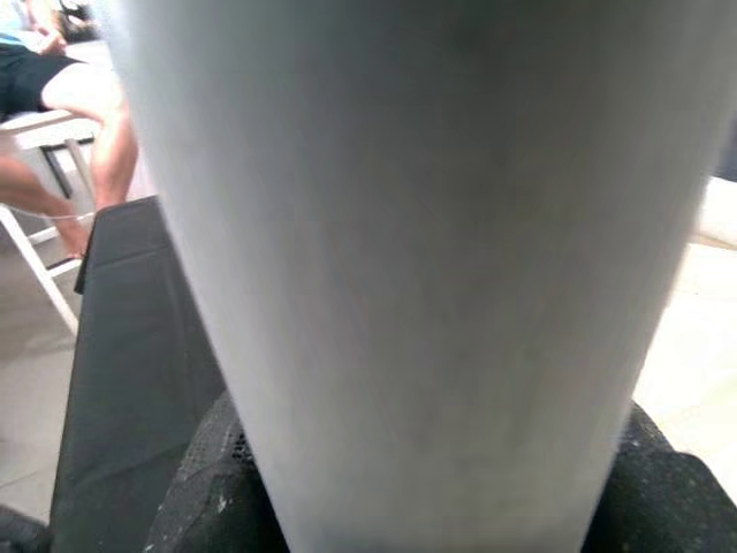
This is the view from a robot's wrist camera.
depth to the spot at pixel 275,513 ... 6.1 cm
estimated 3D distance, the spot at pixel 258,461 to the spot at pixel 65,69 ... 116.5 cm
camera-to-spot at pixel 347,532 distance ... 5.7 cm
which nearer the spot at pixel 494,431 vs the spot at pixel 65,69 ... The spot at pixel 494,431
